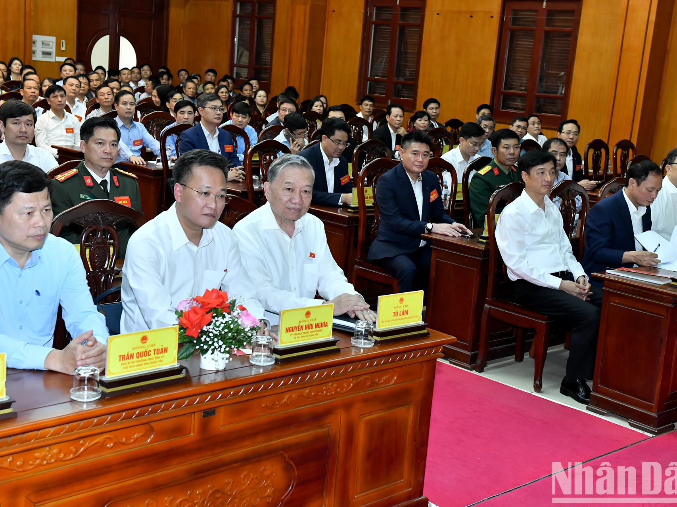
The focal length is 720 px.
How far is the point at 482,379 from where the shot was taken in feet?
11.4

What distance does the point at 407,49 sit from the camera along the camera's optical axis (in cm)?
974

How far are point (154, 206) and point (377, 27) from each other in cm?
616

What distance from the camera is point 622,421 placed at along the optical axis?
10.2 feet

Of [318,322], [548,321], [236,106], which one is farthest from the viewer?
[236,106]

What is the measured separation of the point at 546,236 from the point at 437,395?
37.6 inches

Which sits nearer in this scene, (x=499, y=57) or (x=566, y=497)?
(x=566, y=497)

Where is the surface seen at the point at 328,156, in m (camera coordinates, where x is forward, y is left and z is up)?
(4.60, 0.07, 0.62)

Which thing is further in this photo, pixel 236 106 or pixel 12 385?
pixel 236 106

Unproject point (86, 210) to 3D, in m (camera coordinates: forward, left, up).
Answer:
(2.27, 0.79, 0.14)

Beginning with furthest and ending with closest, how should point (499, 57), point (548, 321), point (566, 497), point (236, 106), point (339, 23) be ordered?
point (339, 23) → point (499, 57) → point (236, 106) → point (548, 321) → point (566, 497)

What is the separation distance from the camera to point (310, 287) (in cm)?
262

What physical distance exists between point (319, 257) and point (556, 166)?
61.2 inches

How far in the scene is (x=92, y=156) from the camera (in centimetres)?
315

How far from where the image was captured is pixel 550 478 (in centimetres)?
255

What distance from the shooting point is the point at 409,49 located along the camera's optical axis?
970 cm

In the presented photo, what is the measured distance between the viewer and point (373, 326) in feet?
6.61

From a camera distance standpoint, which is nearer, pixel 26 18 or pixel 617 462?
pixel 617 462

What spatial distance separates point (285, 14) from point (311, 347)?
9.80 metres

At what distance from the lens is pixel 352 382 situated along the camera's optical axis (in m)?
1.87

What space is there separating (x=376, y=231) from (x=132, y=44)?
1017 cm

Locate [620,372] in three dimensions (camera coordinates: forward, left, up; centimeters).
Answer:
(314, -122, -52)

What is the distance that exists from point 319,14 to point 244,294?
9028 millimetres
